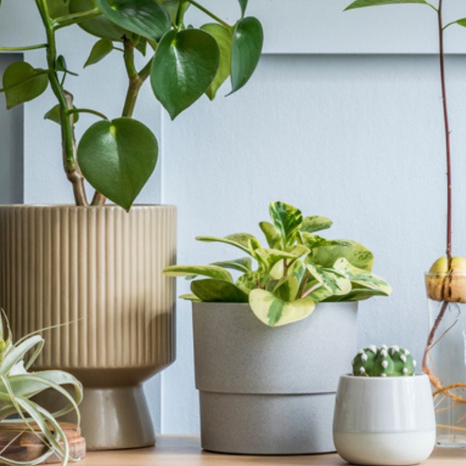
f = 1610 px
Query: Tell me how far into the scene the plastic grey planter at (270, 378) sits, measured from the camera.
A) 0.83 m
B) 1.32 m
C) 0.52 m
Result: B) 1.32 m
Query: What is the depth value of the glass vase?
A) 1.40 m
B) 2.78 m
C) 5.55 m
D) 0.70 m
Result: A) 1.40 m
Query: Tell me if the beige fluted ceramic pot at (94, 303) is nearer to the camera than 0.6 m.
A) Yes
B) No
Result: B) No
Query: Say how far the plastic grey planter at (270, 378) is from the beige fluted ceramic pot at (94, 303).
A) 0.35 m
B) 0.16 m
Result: B) 0.16 m
